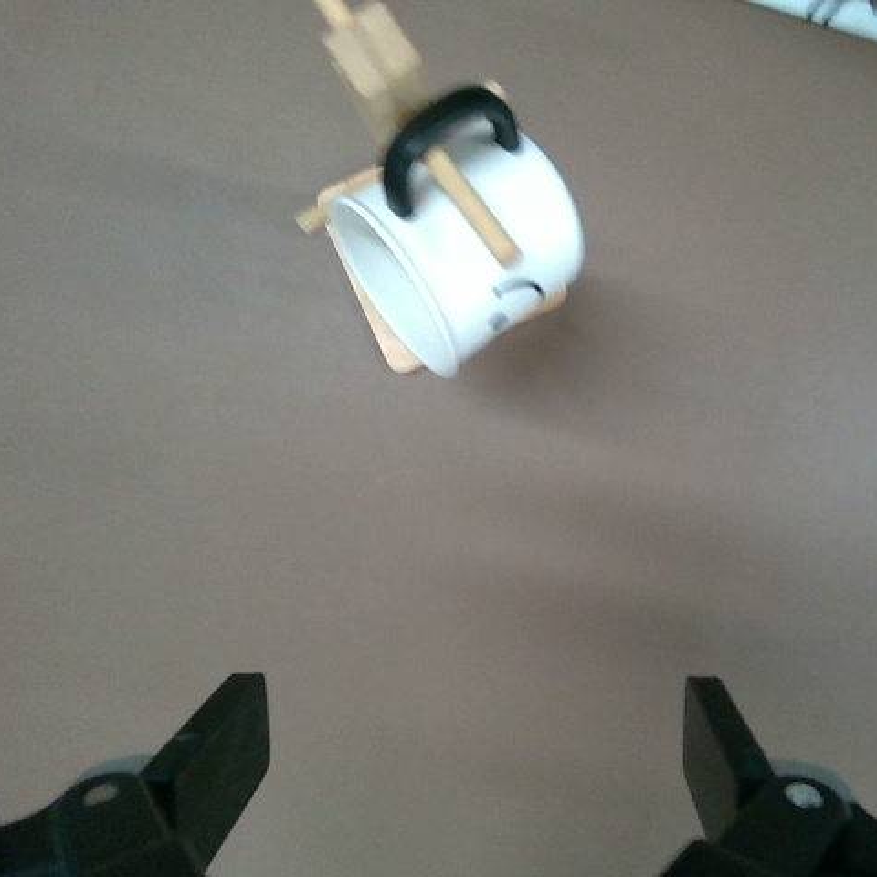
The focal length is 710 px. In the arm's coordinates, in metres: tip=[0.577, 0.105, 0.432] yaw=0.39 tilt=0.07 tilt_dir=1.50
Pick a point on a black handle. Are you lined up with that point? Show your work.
Black handle: at (472, 101)
Spot straight below the gripper: (494, 506)
Offset right in the picture ~ -0.001 m
Offset up in the picture ~ 0.194 m
Picture right, in the arm's axes = (cos(yaw), sin(yaw)) = (cos(0.39), sin(0.39)) = (0.925, 0.380)
Picture up, in the arm's axes = (-sin(yaw), cos(yaw)) = (-0.380, 0.925)
Move = offset right * picture right + offset up * picture up = -0.001 * (0.925, 0.380) + 0.194 * (-0.380, 0.925) = (-0.075, 0.179) m
Target = tip + move = (0.577, 0.105) + (-0.075, 0.179) = (0.502, 0.284) m
Length of the move = sqrt((-0.075)**2 + 0.179**2) = 0.194 m
Lined up (within 0.02 m)? 0.194 >= 0.02, so no
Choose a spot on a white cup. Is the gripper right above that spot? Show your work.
White cup: at (428, 273)
Spot straight below the gripper: (494, 506)
Offset right in the picture ~ -0.022 m
Offset up in the picture ~ 0.131 m
Picture right, in the arm's axes = (cos(yaw), sin(yaw)) = (cos(0.39), sin(0.39)) = (0.925, 0.380)
Picture up, in the arm's axes = (-sin(yaw), cos(yaw)) = (-0.380, 0.925)
Move = offset right * picture right + offset up * picture up = -0.022 * (0.925, 0.380) + 0.131 * (-0.380, 0.925) = (-0.070, 0.113) m
Target = tip + move = (0.577, 0.105) + (-0.070, 0.113) = (0.507, 0.218) m
Length of the move = sqrt((-0.070)**2 + 0.113**2) = 0.133 m
Lined up (within 0.02 m)? 0.133 >= 0.02, so no
